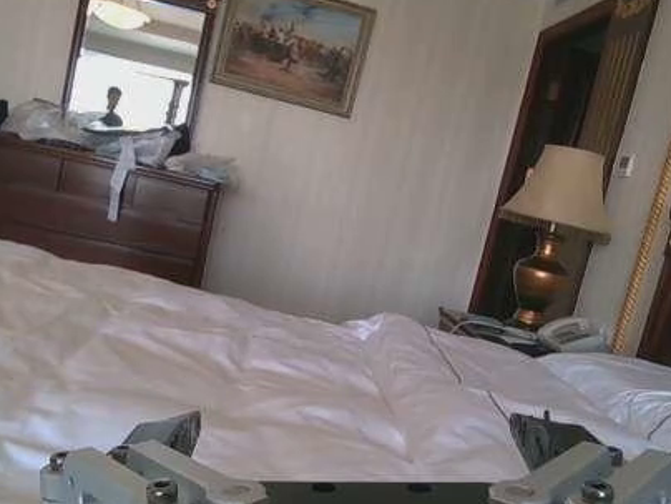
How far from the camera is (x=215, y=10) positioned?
11.713 feet

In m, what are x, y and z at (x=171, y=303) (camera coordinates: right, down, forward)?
(-0.401, 0.127, 1.586)

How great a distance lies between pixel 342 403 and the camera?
3.606ft

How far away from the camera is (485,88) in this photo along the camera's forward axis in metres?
3.847

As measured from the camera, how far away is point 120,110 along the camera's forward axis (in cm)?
356.5

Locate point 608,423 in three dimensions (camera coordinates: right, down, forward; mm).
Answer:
(478, 300, 1131)

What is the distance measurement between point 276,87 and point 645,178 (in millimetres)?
2041

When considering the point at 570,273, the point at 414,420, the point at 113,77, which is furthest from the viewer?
the point at 113,77

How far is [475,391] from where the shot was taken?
1161 millimetres

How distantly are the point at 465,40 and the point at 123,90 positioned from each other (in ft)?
6.402

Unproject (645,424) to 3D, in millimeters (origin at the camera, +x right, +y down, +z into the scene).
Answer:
(699, 391, 1458)

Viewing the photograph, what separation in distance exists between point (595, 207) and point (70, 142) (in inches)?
95.98

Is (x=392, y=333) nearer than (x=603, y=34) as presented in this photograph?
Yes

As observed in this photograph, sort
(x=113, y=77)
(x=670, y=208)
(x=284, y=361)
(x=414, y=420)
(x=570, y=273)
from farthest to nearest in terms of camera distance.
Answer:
(x=113, y=77) → (x=570, y=273) → (x=670, y=208) → (x=284, y=361) → (x=414, y=420)

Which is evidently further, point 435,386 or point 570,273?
point 570,273

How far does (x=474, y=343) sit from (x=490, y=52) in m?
2.590

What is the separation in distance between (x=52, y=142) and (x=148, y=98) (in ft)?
2.024

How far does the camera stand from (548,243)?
2.599 metres

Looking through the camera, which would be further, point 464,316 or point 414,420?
point 464,316

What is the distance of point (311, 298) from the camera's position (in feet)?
12.715

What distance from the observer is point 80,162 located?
315.5cm

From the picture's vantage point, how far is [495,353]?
1.677 metres

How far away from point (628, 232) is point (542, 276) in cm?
36.1
